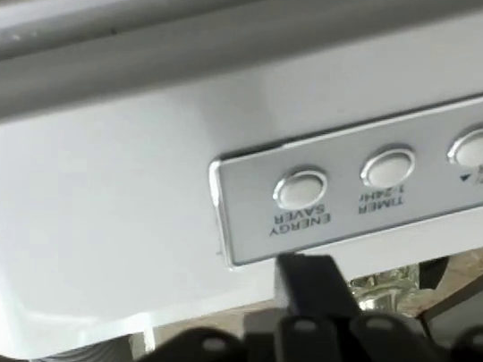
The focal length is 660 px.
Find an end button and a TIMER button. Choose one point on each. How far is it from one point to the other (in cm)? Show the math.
End button: at (301, 191), depth ≈ 18.3 cm
TIMER button: at (387, 169), depth ≈ 18.3 cm
Offset across the image ≈ 2.5 cm
Depth offset = 18.3 - 18.3 = 0.0 cm
Straight-line distance = √(offset across the image² + depth offset²) = √(2.5² + 0.0²) = 2.5 cm
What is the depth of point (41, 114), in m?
0.151
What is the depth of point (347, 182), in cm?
18.6
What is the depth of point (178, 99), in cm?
15.4
